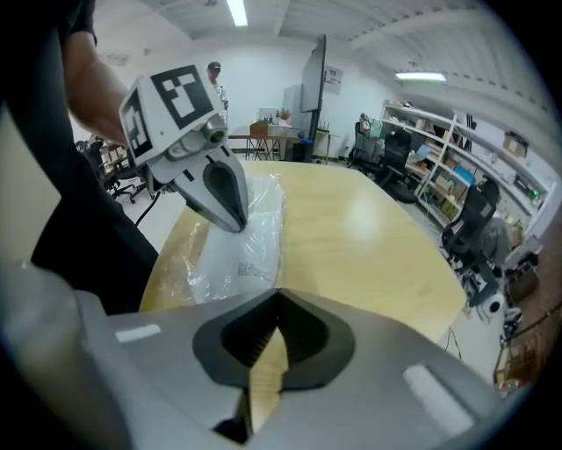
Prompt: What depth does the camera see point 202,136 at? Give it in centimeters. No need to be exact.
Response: 11 cm

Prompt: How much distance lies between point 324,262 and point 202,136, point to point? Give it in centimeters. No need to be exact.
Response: 22 cm

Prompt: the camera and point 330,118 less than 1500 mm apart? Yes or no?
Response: no

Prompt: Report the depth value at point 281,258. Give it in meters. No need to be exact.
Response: 0.19 m

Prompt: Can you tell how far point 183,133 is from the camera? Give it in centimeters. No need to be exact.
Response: 8 cm

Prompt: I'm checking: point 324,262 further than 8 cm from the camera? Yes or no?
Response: yes

